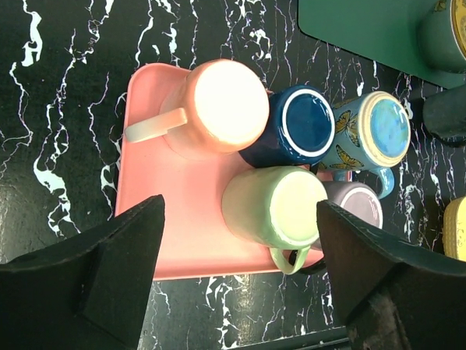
forward gap from the fingertips along the tool axis to the mug at (269, 205): 69mm
the pink tray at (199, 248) forward separation from fingertips along the tool axis: 63mm
the pink tray side relative to gripper (left/right): left
the mug at (269, 205) sideways distance from gripper: 22mm to the right
